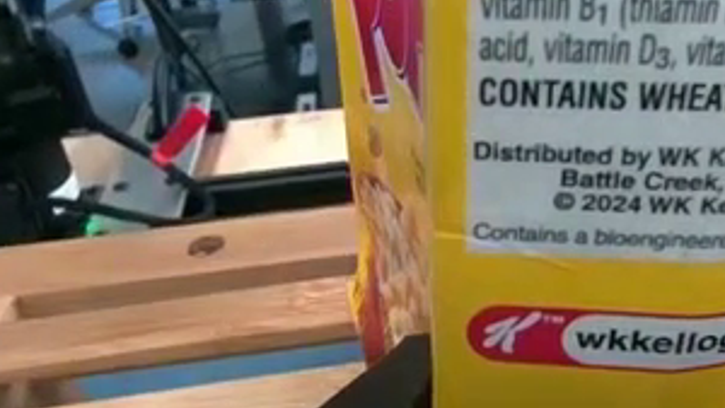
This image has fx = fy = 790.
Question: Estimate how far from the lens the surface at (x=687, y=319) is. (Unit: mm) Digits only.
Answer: 66

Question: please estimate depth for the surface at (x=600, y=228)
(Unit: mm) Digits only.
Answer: 62

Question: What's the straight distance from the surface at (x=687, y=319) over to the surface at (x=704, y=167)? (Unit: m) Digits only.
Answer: 0.016

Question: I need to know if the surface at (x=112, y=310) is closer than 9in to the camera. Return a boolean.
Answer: true

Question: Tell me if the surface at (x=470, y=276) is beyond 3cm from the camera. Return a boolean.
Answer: true

